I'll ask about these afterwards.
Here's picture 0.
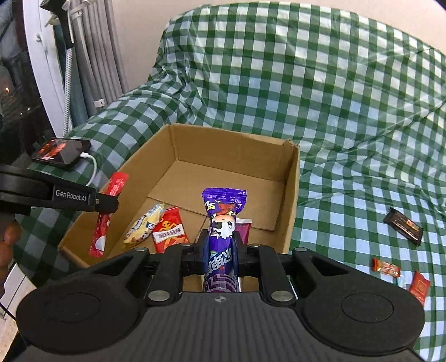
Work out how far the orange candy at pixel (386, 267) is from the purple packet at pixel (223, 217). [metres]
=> 0.371m
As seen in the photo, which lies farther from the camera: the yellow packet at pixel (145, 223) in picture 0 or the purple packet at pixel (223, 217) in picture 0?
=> the yellow packet
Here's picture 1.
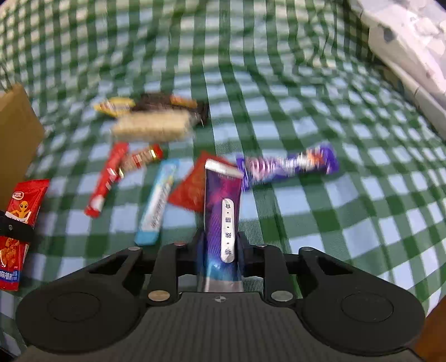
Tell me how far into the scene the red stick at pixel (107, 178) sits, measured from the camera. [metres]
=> 0.217m
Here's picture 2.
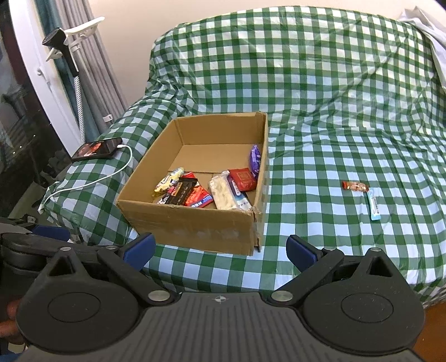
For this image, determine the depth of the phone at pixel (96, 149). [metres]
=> 0.487m
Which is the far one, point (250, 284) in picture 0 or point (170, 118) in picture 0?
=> point (170, 118) in picture 0
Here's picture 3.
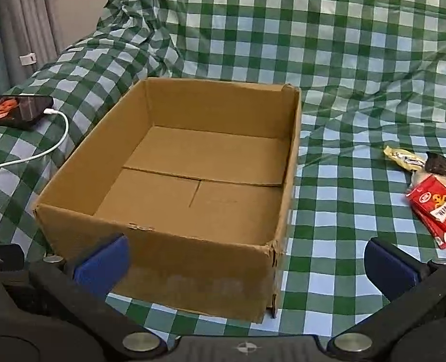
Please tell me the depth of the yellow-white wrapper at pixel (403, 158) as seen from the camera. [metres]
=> 0.561m
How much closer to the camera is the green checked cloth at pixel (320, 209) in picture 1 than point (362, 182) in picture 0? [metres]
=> 0.258m
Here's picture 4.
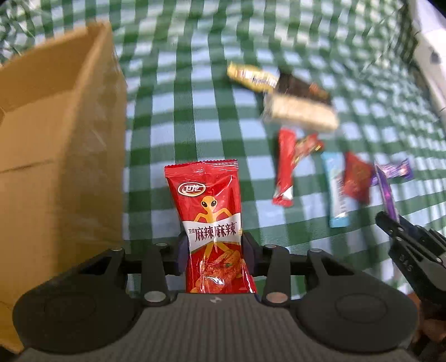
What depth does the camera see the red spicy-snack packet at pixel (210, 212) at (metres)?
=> 0.152m
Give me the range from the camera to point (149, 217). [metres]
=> 0.223m
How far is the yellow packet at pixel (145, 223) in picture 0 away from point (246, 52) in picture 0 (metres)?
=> 0.518m
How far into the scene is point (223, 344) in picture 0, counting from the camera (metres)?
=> 0.038m
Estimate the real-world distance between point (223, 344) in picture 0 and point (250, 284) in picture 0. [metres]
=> 0.238m
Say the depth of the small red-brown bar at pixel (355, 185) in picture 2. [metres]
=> 0.441m
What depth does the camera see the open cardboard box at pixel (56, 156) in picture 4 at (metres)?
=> 0.104m
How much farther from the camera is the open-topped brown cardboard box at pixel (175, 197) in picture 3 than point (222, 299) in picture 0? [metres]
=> 0.473m
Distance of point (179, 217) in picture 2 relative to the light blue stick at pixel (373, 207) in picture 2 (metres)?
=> 0.422m
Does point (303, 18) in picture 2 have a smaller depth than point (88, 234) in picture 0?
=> no
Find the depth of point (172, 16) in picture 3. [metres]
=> 0.771m
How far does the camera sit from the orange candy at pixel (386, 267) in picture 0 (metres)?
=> 0.283m
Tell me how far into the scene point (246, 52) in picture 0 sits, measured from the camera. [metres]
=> 0.508m
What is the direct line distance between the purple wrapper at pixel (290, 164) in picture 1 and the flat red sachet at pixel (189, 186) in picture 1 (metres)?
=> 0.103m
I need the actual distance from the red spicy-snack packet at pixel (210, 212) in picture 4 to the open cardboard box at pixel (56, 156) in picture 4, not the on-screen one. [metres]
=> 0.117m
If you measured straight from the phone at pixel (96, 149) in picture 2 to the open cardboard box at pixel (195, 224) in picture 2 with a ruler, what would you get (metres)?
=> 0.360m
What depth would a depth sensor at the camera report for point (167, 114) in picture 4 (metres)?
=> 0.272m
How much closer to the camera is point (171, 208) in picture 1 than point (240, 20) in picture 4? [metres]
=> 0.135m
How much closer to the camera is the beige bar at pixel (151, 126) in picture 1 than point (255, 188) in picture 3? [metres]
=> 0.285m
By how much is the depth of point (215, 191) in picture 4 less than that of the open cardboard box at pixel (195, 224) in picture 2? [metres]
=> 0.206m
